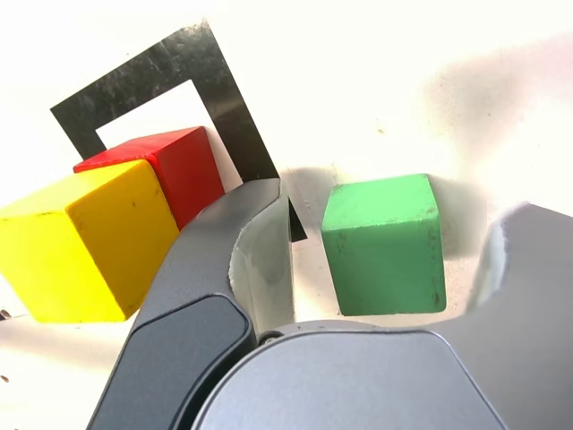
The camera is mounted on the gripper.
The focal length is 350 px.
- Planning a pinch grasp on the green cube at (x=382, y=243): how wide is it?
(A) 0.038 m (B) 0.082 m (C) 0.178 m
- A
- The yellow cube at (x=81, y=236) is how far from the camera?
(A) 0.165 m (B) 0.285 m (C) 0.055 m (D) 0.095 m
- D
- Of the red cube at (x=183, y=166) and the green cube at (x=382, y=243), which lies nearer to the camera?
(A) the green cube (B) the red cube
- A
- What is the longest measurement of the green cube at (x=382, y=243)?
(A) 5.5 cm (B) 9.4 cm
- A
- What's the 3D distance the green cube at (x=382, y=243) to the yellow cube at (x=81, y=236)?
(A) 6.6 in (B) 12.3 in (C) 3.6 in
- C
